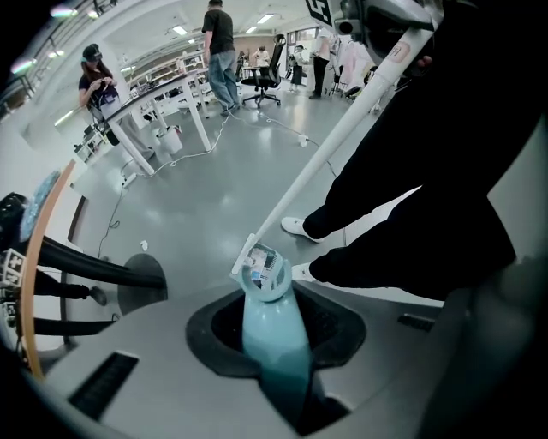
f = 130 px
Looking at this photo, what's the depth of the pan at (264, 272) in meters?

0.696

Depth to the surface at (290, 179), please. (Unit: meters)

1.009

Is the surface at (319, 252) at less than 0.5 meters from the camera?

no

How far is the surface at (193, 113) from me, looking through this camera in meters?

0.815

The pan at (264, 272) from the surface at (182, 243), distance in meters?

0.573

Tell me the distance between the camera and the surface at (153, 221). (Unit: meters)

0.821

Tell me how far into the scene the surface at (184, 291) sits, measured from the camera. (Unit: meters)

0.625

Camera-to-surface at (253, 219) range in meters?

0.843

